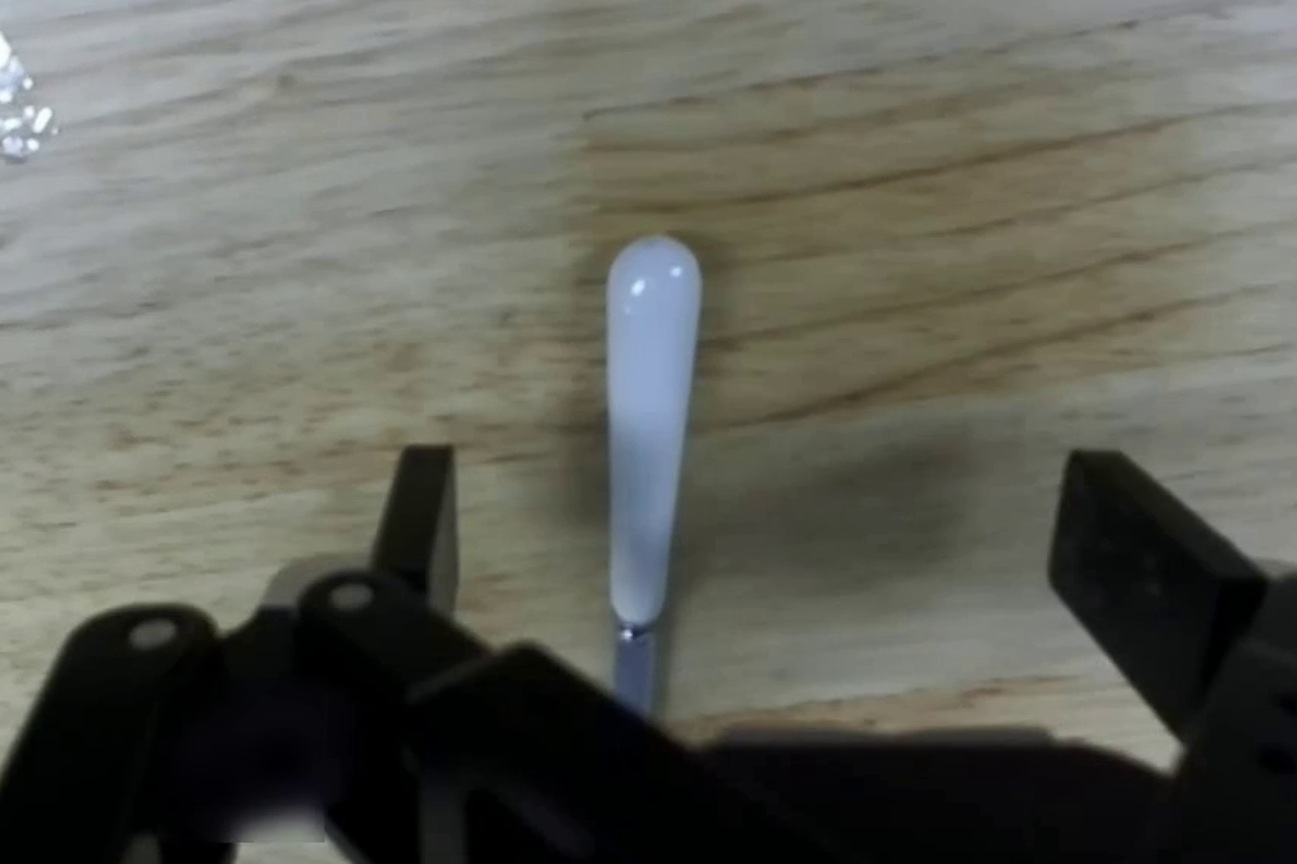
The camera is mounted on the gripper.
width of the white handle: 0.4 inches
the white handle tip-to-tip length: 2.4 inches
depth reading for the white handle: 6.4 inches
